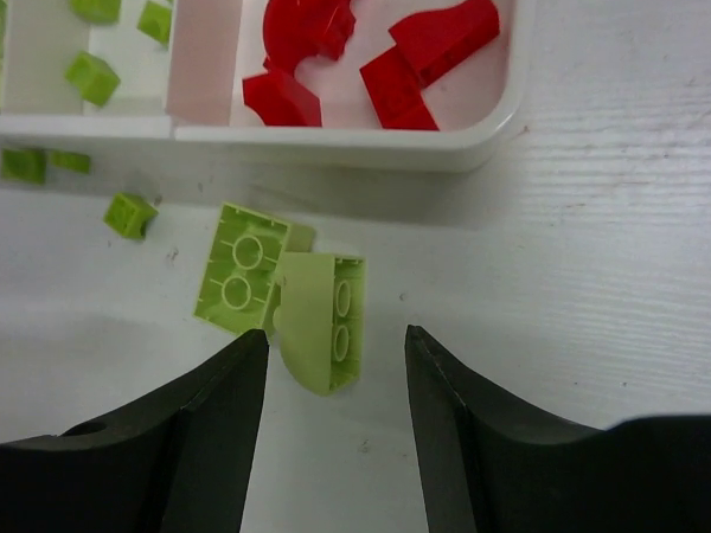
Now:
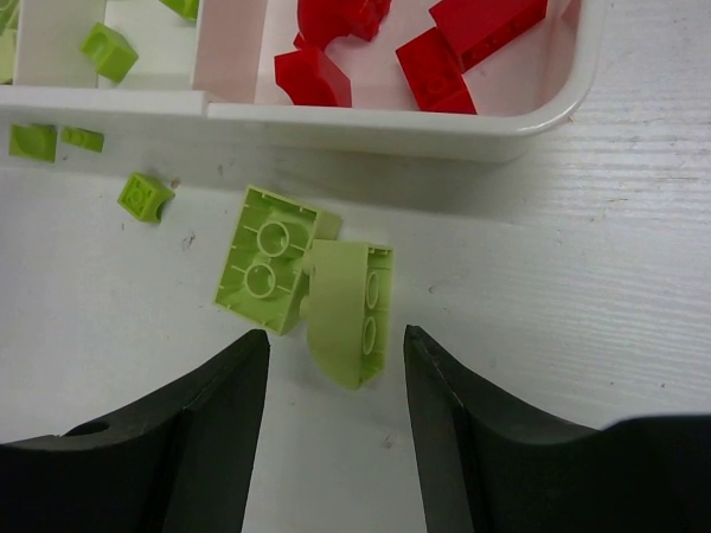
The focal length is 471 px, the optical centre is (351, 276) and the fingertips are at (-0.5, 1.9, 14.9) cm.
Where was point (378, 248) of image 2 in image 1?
[347, 258]
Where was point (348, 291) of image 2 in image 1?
[317, 301]
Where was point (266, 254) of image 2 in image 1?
[241, 267]
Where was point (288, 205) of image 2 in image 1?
[261, 219]
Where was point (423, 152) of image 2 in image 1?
[387, 166]
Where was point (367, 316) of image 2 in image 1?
[338, 324]
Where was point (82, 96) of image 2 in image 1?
[63, 123]
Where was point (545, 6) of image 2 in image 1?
[498, 23]
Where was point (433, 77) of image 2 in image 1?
[393, 94]
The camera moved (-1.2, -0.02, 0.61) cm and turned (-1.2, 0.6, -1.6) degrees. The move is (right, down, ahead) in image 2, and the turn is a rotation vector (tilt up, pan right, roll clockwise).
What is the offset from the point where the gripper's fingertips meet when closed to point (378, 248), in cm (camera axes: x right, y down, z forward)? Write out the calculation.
In image 1: (347, 258)
Lens distortion: small
Without the rotation = (347, 258) rotated by (1.2, -0.6, 1.6) degrees = (343, 248)
Shift in x = 343 - 378 = -35 px
Pixels from centre = 343 - 351 = -8 px
Depth = (focal length × move right - pixels from centre × move ahead) / shift = (471 × (-1.2) - (-8) × 0.61) / (-35) = (-565.2 - (-4.88)) / (-35) = -560.32 / (-35) = 16.0 cm
Right of the camera = (x - centre x) × depth / focal length = (378 - 351) × 16.0 / 471 = 0.9 cm
Down from the camera = (y - centre y) × depth / focal length = (248 - 276) × 16.0 / 471 = -1.0 cm
From the fingertips = (right, down, depth) - fingertips = (0.9, -1.0, 16.0) - (-0.5, 1.9, 14.9) = (1.4, -2.9, 1.1) cm
Is that point where the fingertips would close? no
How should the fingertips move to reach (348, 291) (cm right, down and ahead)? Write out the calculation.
In image 1: (317, 301)
Lens distortion: small
Without the rotation = (317, 301) rotated by (1.2, -0.6, 1.6) degrees = (312, 290)
Shift in x = 312 - 348 = -36 px
Pixels from centre = 312 - 351 = -39 px
Depth = (focal length × move right - pixels from centre × move ahead) / shift = (471 × (-1.2) - (-39) × 0.61) / (-36) = (-565.2 - (-23.79)) / (-36) = -541.41 / (-36) = 15.0 cm
Right of the camera = (x - centre x) × depth / focal length = (348 - 351) × 15.0 / 471 = -0.1 cm
Down from the camera = (y - centre y) × depth / focal length = (291 - 276) × 15.0 / 471 = 0.5 cm
From the fingertips = (right, down, depth) - fingertips = (-0.1, 0.5, 15.0) - (-0.5, 1.9, 14.9) = (0.4, -1.4, 0.1) cm
Is that point where the fingertips would close? maybe
